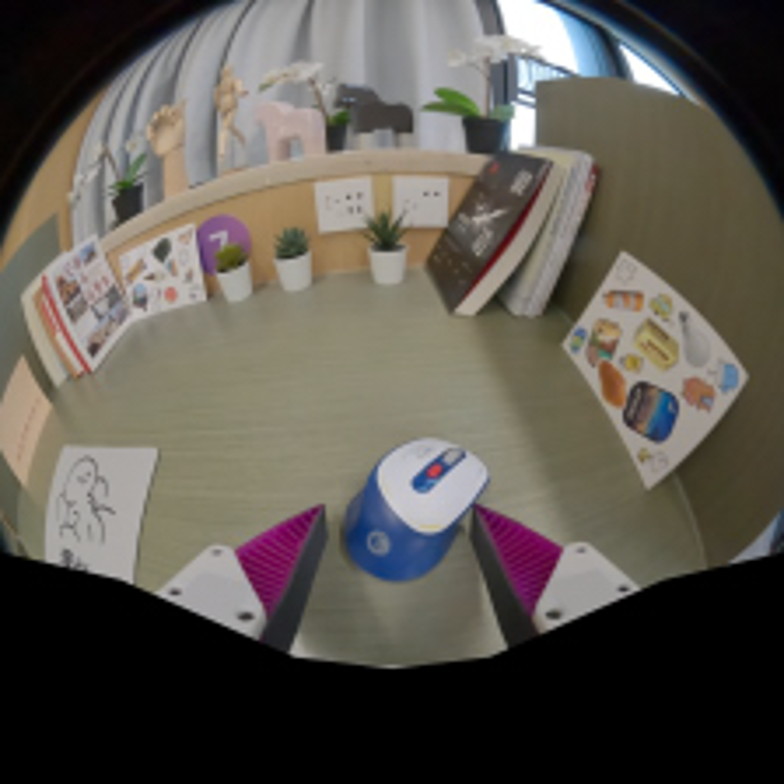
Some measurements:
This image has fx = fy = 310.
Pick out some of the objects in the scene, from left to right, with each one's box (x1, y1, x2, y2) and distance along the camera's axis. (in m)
1. sticker sheet: [119, 224, 206, 318], 0.413 m
2. purple round disc: [196, 214, 252, 276], 0.399 m
3. small potted succulent: [217, 242, 252, 301], 0.409 m
4. small potted succulent: [273, 228, 312, 290], 0.410 m
5. blue and white device: [343, 438, 490, 581], 0.143 m
6. small potted succulent: [364, 210, 406, 284], 0.430 m
7. book: [427, 154, 564, 315], 0.306 m
8. book: [497, 147, 598, 318], 0.351 m

